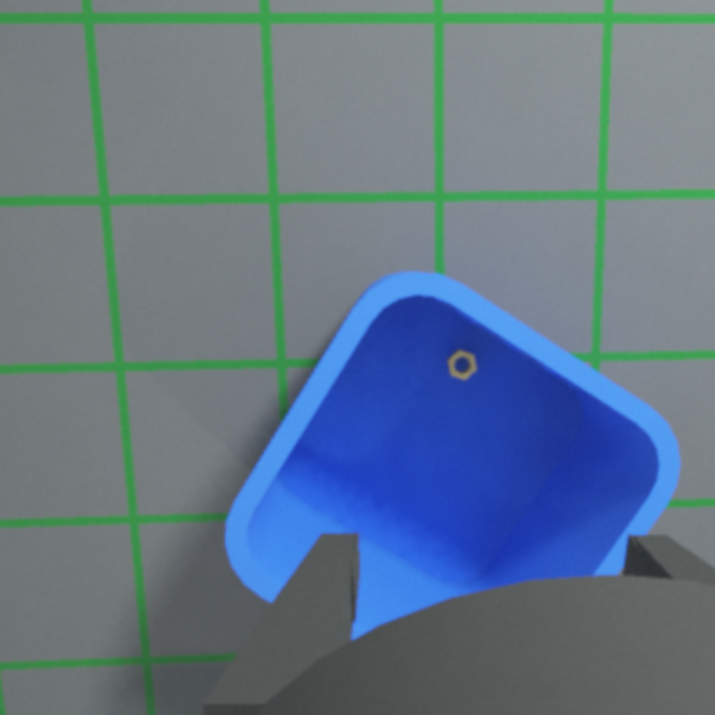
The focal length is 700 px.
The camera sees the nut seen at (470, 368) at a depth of 25.5cm.
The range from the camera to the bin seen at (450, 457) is 26.4cm.
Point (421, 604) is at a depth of 23.8cm.
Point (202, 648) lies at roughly 27.9cm from the camera.
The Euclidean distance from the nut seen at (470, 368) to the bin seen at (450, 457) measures 3.6cm.
